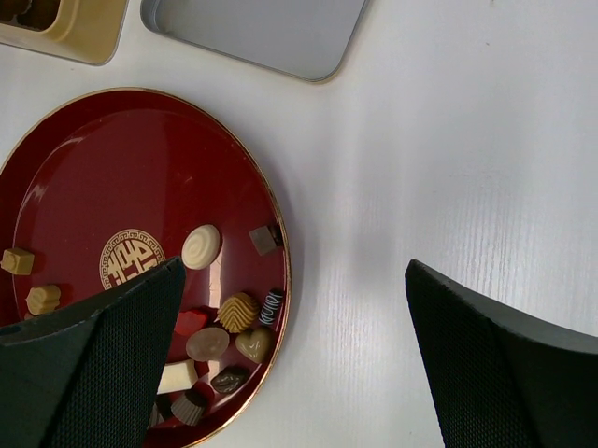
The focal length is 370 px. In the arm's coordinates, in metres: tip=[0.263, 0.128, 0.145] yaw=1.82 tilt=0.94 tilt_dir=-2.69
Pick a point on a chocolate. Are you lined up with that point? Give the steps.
Chocolate: pixel (234, 377)
Spot straight below the gripper: (344, 253)
Gap right in the picture ≈ -0.085 m
Gap up in the picture ≈ -0.097 m
Picture right, in the arm's axes = (cos(yaw), sin(yaw)) = (cos(1.82), sin(1.82)) = (-0.247, 0.969)
Picture up, in the arm's axes = (-sin(yaw), cos(yaw)) = (-0.969, -0.247)
Move = gap right × picture right + gap up × picture up = -0.085 × (-0.247, 0.969) + (-0.097) × (-0.969, -0.247) = (0.115, -0.058) m
Goal = tip + move = (0.263, 0.128) + (0.115, -0.058) = (0.378, 0.070) m
Length of the move = √(0.115² + (-0.058)²) = 0.129 m
Lined up (within 0.02 m)? 0.129 ≥ 0.02, so no
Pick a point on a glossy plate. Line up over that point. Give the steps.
Glossy plate: pixel (110, 181)
Spot straight below the gripper: (344, 253)
Gap right in the picture ≈ -0.208 m
Gap up in the picture ≈ 0.061 m
Picture right, in the arm's axes = (cos(yaw), sin(yaw)) = (cos(1.82), sin(1.82)) = (-0.247, 0.969)
Picture up, in the arm's axes = (-sin(yaw), cos(yaw)) = (-0.969, -0.247)
Move = gap right × picture right + gap up × picture up = -0.208 × (-0.247, 0.969) + 0.061 × (-0.969, -0.247) = (-0.008, -0.217) m
Goal = tip + move = (0.263, 0.128) + (-0.008, -0.217) = (0.255, -0.089) m
Length of the move = √((-0.008)² + (-0.217)²) = 0.217 m
Lined up already (within 0.02 m)? 0.217 ≥ 0.02, so no
